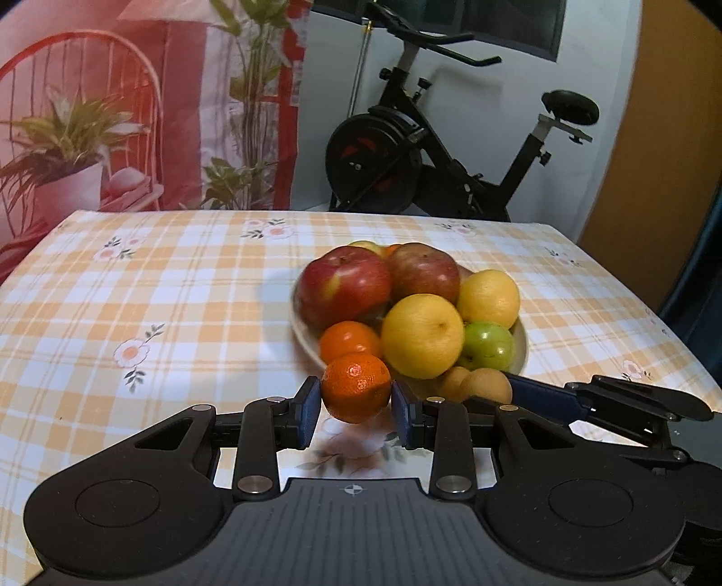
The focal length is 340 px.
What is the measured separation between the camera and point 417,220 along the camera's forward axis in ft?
1.605

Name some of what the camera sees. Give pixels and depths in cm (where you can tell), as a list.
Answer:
- exercise bike [432, 148]: 116.7 cm
- green apple [490, 345]: 21.8 cm
- small brown fruit [453, 381]
- mandarin [356, 387]: 14.2 cm

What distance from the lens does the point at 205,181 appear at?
2.335 feet

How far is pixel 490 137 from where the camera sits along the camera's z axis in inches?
48.69

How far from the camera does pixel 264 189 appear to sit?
35.82 inches

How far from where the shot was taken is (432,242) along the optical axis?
428 millimetres

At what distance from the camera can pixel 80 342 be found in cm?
21.2

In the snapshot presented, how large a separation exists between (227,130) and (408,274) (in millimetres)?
690

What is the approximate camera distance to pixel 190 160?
643 mm

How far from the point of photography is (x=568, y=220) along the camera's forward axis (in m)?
1.193

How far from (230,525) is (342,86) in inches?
67.80

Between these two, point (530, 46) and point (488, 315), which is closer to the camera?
point (488, 315)

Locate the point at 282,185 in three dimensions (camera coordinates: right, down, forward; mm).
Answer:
(-222, -376, 1004)

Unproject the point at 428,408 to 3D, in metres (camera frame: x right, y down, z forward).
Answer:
(0.025, 0.034, 0.107)

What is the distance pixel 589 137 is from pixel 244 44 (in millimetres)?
1061

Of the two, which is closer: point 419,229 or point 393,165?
point 419,229

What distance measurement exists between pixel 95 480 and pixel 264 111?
0.935m

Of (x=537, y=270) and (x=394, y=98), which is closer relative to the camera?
(x=537, y=270)
